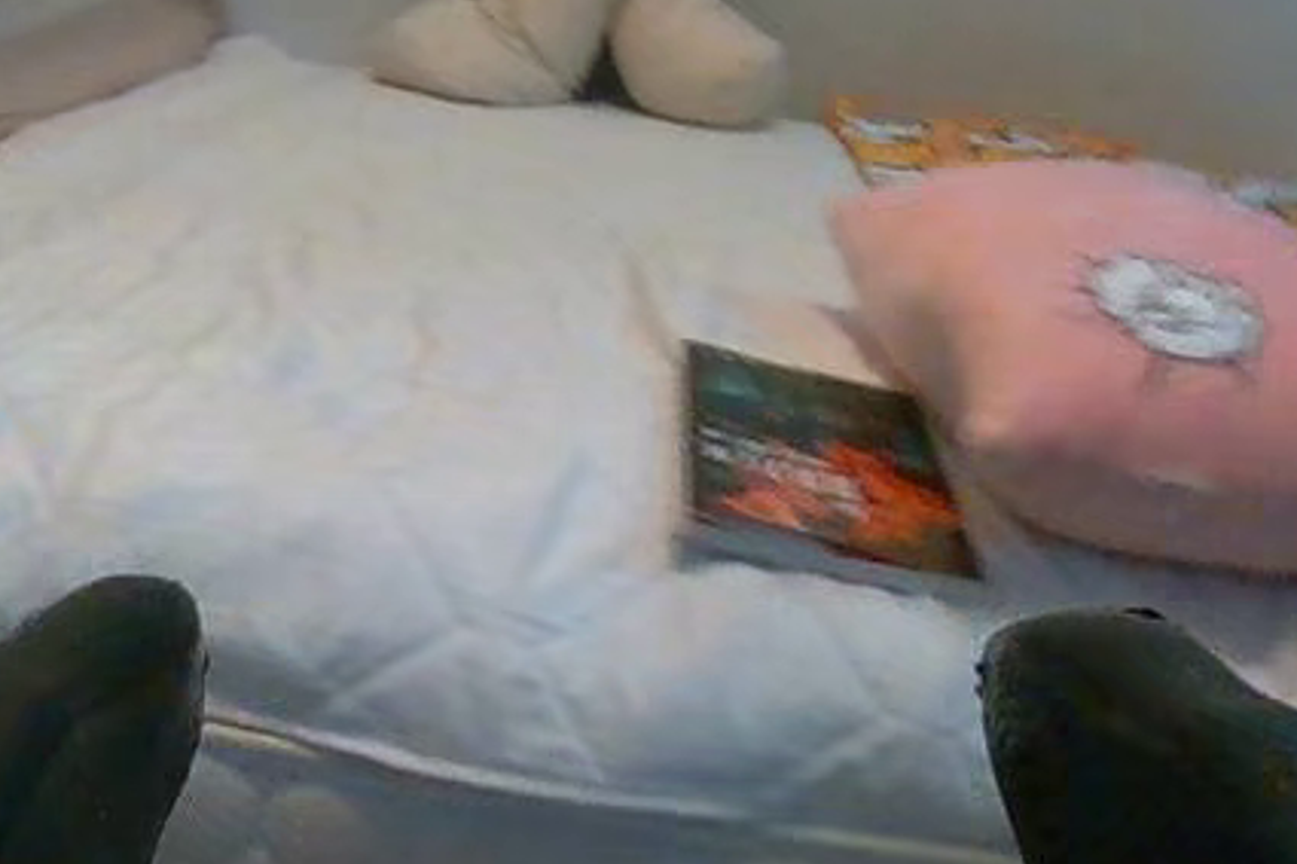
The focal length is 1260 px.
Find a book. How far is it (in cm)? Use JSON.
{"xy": [810, 468], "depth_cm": 61.4}
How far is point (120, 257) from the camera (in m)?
0.794
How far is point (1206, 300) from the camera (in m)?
0.546
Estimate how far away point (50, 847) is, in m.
0.070
